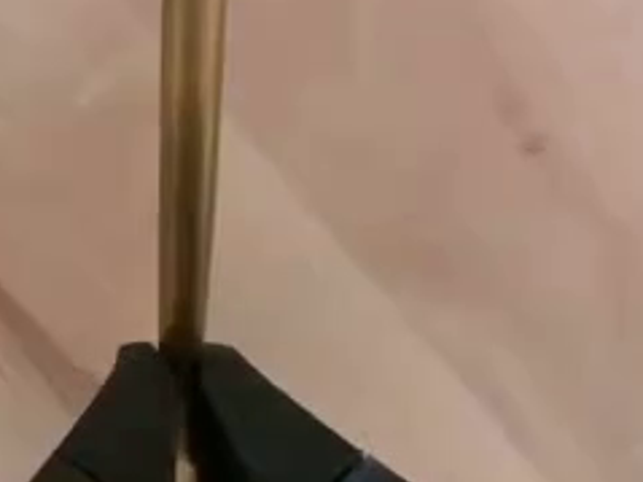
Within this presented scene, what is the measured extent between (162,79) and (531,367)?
80 mm

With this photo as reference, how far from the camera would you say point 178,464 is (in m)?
0.075

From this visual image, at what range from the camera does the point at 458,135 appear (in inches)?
6.06

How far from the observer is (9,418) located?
0.464 feet

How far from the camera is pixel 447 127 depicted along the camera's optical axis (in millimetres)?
153

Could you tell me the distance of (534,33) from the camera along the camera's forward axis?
155 mm

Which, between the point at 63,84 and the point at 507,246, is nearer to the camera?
the point at 63,84

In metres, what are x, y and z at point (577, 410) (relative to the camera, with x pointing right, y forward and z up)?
(0.043, 0.166, -0.029)

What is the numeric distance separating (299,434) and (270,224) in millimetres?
70

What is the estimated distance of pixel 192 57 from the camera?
14.1cm

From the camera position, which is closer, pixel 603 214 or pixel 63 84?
pixel 63 84

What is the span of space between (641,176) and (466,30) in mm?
39

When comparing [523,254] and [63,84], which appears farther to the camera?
[523,254]

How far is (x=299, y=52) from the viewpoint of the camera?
0.477 ft

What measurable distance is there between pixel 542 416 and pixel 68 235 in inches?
3.45

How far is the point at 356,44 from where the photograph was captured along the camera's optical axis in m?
0.148

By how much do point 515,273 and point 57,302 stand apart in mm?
78

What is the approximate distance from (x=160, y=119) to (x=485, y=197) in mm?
56

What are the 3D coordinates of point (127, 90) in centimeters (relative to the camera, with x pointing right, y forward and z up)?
(-3.1, 13.9, 2.5)

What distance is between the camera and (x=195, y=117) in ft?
0.467

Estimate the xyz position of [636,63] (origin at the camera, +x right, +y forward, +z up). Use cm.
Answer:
(5.0, 16.0, 3.0)
